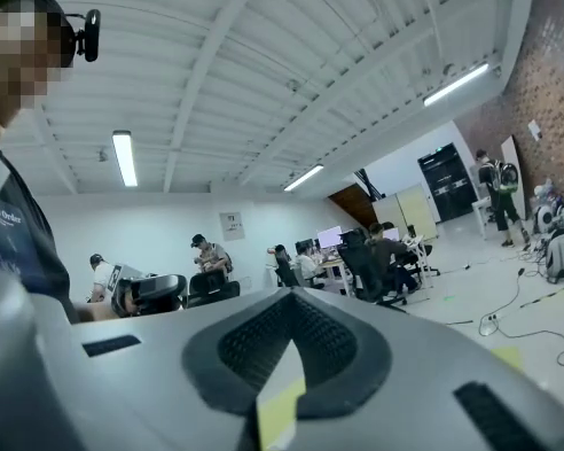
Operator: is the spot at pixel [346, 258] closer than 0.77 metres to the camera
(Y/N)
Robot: N.
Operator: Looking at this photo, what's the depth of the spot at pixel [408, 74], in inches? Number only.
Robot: 60.4
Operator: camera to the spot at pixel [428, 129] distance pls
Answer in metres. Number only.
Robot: 2.389
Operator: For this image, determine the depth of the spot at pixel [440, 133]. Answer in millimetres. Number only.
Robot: 4754
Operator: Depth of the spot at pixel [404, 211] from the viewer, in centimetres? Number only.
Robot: 467.8
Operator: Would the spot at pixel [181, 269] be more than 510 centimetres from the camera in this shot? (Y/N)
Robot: N.
